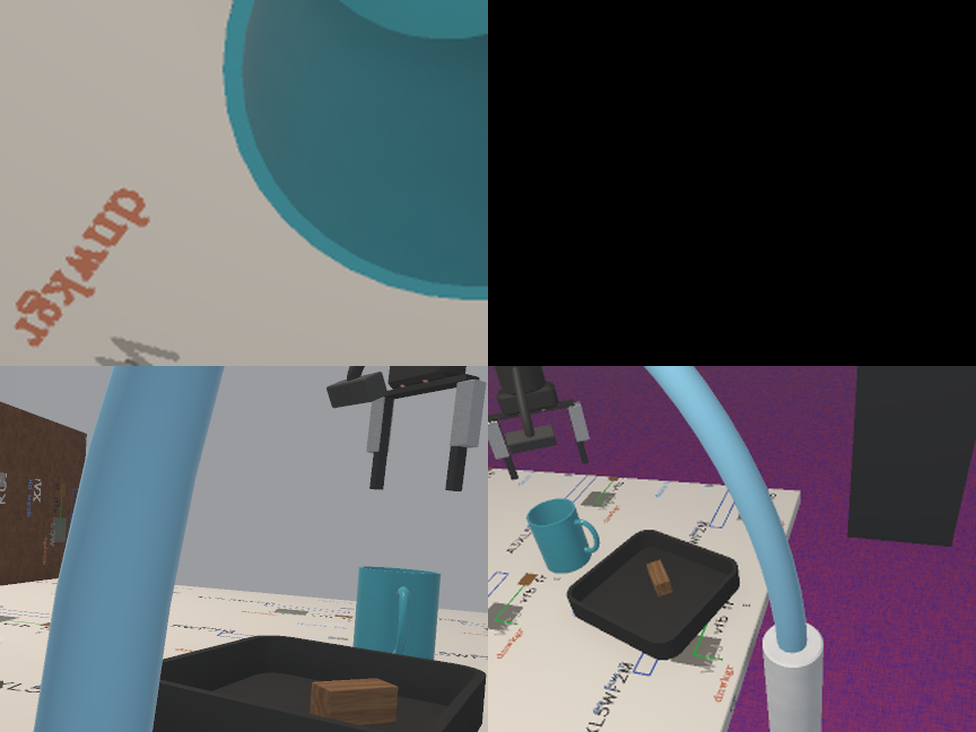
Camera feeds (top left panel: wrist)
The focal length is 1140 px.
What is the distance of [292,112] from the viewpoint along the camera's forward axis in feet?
0.72

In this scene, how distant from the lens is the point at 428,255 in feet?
0.68

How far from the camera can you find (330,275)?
1.113 feet

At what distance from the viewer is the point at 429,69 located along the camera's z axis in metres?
0.28

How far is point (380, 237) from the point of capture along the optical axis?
0.21 meters
